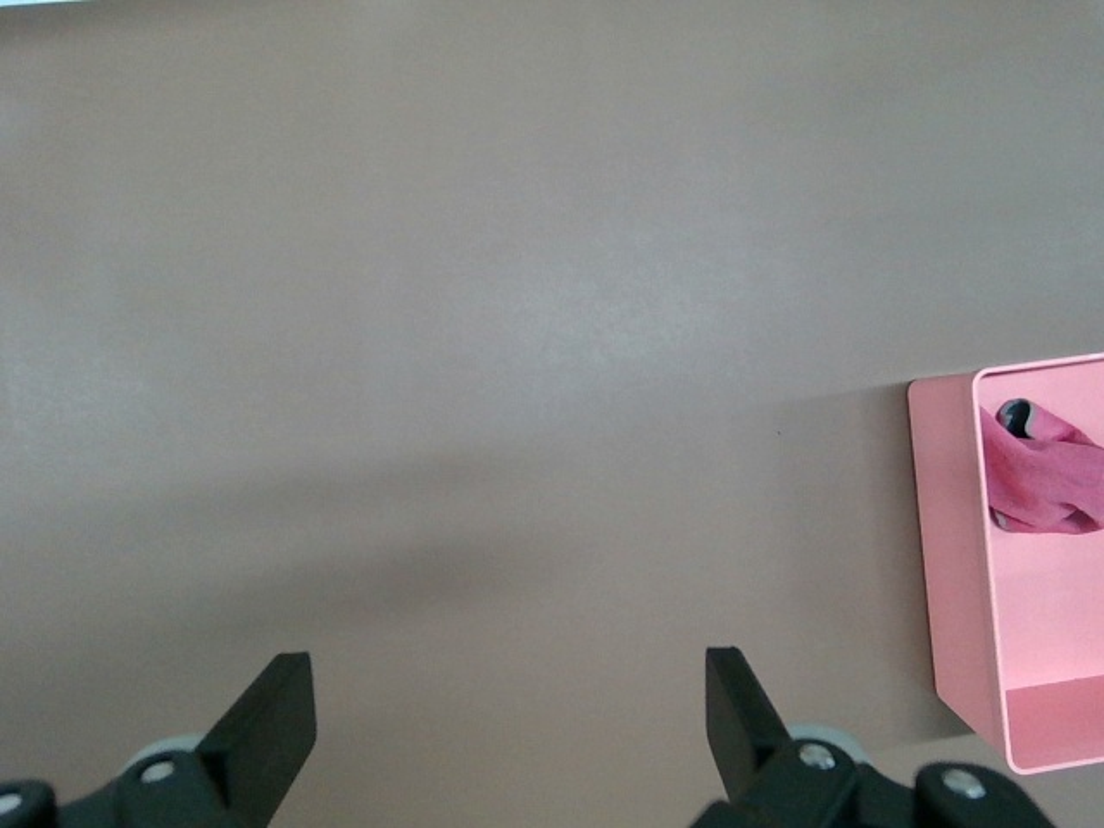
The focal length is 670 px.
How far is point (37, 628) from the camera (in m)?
0.561
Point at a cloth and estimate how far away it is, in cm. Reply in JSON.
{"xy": [1044, 470], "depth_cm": 54.1}
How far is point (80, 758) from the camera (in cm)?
56.7
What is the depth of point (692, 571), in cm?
59.6
